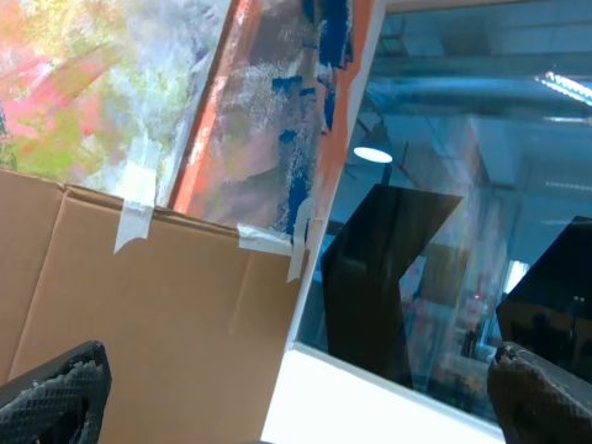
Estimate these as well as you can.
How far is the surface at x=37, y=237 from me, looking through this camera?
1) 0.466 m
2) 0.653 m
1) 0.466 m

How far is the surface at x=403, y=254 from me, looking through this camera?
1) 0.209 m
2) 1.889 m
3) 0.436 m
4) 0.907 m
4) 0.907 m

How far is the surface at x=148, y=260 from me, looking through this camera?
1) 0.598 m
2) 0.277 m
1) 0.598 m

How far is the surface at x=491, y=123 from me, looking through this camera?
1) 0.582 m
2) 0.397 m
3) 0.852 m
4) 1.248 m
3) 0.852 m

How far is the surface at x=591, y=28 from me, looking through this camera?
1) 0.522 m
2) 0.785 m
2) 0.785 m

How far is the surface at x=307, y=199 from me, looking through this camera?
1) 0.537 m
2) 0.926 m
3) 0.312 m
2) 0.926 m

